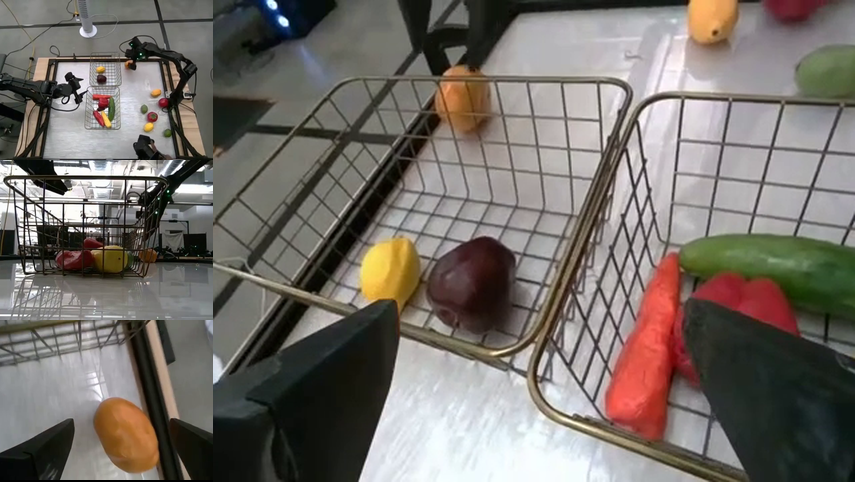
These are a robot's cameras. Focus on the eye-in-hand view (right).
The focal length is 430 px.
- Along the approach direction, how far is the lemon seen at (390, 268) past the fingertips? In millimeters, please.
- About 238 millimeters.
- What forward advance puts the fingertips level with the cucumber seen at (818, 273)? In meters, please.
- Around 0.157 meters to go.
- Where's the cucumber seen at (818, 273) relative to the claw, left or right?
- It's right for the cucumber seen at (818, 273).
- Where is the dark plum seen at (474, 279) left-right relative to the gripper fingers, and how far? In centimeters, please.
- It's 3.0 centimeters to the left.
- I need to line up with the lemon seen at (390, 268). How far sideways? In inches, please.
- Something like 4.1 inches to the left.
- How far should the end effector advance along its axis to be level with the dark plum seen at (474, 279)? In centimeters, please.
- Approximately 19.7 centimeters.
